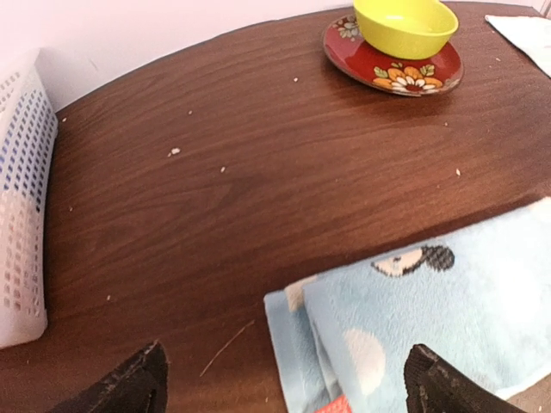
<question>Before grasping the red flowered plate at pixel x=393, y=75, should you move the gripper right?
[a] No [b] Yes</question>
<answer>[b] Yes</answer>
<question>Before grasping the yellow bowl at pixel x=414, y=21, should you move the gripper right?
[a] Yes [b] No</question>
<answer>[a] Yes</answer>
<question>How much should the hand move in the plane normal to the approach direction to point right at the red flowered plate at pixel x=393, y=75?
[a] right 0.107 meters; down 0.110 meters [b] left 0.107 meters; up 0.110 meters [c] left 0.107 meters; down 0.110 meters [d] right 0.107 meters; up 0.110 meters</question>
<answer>[d] right 0.107 meters; up 0.110 meters</answer>
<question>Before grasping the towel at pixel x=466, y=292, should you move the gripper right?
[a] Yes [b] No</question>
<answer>[a] Yes</answer>
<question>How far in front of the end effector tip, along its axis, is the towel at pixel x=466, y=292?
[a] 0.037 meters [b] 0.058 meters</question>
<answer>[b] 0.058 meters</answer>
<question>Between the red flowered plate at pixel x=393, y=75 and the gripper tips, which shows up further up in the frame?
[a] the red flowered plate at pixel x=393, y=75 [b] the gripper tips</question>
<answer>[a] the red flowered plate at pixel x=393, y=75</answer>
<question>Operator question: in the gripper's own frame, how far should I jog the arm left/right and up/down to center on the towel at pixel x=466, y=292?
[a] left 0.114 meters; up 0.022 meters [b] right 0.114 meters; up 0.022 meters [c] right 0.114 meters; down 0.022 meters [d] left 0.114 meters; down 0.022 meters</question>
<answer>[c] right 0.114 meters; down 0.022 meters</answer>
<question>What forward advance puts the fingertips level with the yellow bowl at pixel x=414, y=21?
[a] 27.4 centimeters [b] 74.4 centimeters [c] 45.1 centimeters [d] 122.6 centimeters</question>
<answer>[a] 27.4 centimeters</answer>
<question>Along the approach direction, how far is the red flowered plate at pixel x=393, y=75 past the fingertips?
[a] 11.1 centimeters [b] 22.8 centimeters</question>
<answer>[b] 22.8 centimeters</answer>
